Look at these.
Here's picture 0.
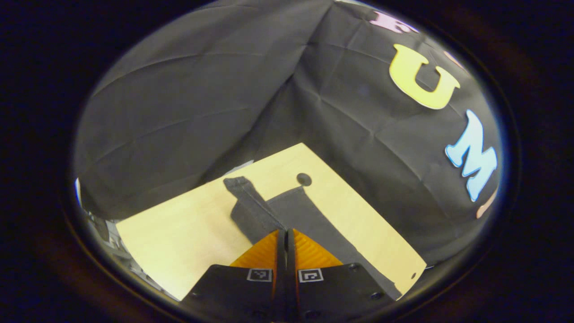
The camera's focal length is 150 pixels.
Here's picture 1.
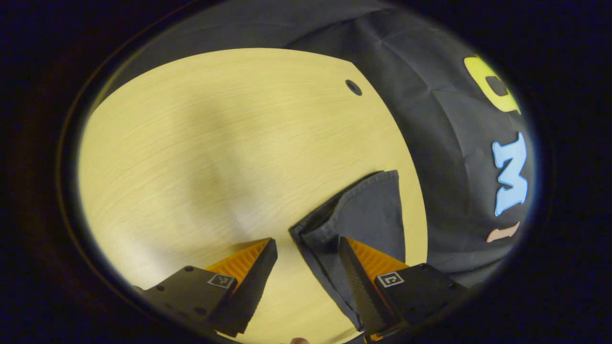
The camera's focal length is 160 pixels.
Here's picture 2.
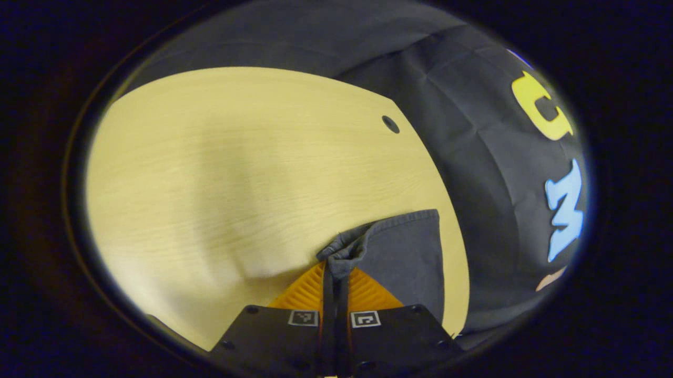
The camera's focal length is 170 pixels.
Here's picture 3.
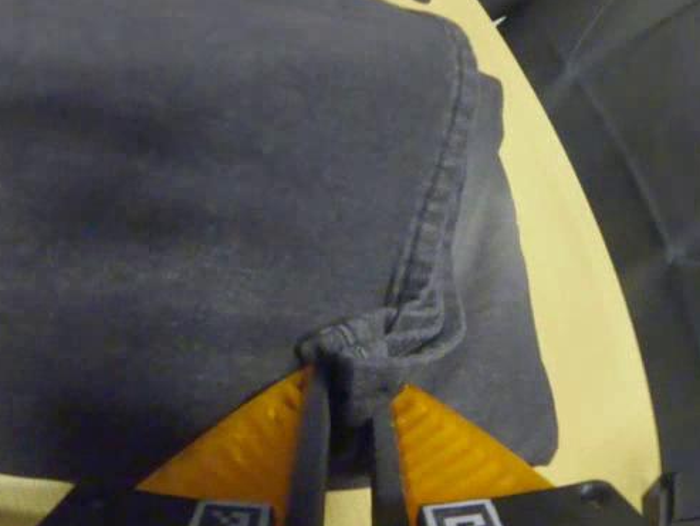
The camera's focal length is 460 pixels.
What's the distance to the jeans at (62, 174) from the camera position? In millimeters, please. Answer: 109
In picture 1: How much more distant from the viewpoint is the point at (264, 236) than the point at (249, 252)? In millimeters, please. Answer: 34
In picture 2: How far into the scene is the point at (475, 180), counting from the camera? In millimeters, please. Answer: 559
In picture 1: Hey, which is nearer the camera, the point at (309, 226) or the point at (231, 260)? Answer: point at (231, 260)
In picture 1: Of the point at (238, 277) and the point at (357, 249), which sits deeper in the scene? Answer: point at (357, 249)
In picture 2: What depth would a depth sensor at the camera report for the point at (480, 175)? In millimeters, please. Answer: 534
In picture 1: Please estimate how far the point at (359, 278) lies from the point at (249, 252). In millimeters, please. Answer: 82
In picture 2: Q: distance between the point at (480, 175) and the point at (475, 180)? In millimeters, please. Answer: 39
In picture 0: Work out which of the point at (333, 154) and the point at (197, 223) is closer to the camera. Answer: point at (197, 223)
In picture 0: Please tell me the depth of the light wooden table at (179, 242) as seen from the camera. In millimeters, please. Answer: 253
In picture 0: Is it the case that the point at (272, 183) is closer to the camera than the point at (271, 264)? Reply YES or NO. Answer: NO
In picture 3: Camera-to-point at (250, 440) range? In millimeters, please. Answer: 101
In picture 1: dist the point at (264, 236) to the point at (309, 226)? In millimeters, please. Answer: 48
